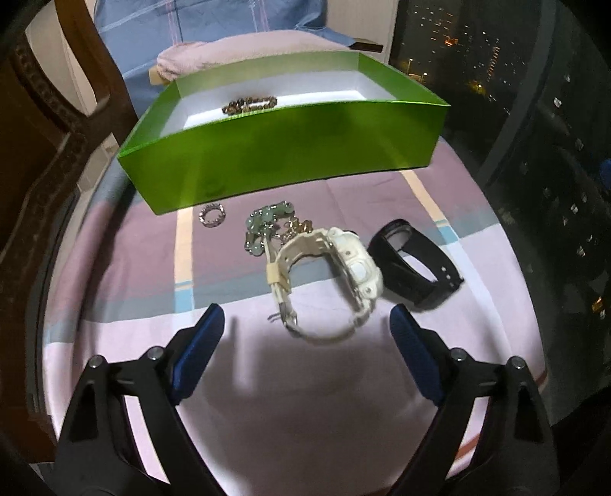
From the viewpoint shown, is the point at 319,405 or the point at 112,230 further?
the point at 112,230

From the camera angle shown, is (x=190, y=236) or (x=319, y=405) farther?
(x=190, y=236)

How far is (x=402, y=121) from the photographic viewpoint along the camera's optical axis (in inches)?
6.27

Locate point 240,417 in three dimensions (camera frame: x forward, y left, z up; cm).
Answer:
(10.2, 3.7, -9.9)

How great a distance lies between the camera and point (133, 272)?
152 mm

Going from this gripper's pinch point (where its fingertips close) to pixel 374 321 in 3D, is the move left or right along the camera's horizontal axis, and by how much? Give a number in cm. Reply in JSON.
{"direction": "right", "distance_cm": 4.2}

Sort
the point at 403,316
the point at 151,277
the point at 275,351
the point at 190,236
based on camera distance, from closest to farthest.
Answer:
the point at 403,316
the point at 275,351
the point at 151,277
the point at 190,236

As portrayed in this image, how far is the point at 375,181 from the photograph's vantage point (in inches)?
7.84

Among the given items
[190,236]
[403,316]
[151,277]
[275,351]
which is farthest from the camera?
[190,236]

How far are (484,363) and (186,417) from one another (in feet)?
0.512

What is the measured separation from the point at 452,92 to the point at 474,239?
0.843m

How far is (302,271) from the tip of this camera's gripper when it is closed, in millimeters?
29

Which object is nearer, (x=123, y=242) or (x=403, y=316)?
(x=403, y=316)

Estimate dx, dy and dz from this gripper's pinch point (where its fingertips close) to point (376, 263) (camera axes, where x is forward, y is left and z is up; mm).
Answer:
(4, -42, 22)

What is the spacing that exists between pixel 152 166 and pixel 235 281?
10.8cm

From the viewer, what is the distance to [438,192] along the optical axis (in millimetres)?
193

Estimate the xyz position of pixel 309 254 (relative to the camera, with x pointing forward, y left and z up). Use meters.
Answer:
(0.160, -0.003, -0.008)

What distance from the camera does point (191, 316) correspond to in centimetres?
13.6

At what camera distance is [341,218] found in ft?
0.584

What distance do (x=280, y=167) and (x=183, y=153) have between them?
0.076 meters

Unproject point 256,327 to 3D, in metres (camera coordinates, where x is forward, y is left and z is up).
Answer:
(0.133, 0.029, -0.051)

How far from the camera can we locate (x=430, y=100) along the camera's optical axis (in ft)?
0.550

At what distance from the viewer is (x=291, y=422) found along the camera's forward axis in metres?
0.102

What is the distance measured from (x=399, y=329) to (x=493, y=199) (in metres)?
0.777

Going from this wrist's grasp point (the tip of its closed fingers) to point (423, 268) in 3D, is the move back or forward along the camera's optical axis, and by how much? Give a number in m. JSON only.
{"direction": "forward", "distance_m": 0.023}

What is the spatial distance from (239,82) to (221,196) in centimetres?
20.3

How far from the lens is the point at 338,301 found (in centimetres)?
14.2
